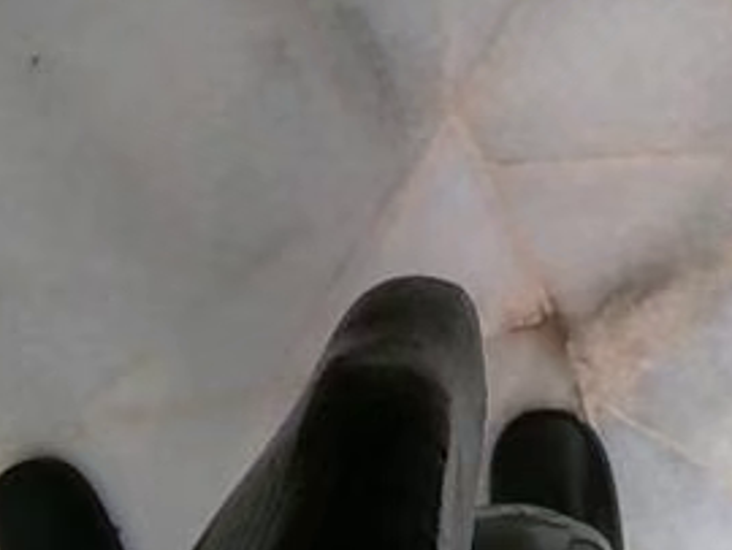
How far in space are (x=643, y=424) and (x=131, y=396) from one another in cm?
30.8

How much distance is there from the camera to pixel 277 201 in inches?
26.54

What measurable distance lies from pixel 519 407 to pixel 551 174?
0.138 m

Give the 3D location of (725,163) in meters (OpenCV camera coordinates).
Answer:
(0.209, -0.065, 0.620)

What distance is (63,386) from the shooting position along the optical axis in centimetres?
69.3

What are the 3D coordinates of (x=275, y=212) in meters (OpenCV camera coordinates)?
(-0.054, -0.038, 0.674)

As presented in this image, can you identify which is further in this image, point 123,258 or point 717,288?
point 123,258

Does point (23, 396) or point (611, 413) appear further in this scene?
point (23, 396)

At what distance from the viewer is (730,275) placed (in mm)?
614

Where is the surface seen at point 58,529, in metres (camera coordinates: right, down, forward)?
(-0.178, 0.149, 0.660)

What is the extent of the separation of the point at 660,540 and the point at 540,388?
0.355 ft

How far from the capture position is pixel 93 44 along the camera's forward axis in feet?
2.319

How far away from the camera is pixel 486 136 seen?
650mm

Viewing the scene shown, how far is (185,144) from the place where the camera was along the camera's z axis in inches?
27.13

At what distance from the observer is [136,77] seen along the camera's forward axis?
27.53 inches

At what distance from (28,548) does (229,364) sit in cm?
15.5

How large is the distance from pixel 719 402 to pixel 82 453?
0.383 metres

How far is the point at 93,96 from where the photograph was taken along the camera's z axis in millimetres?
704

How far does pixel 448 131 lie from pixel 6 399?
1.049 ft

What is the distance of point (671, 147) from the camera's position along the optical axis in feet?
2.056
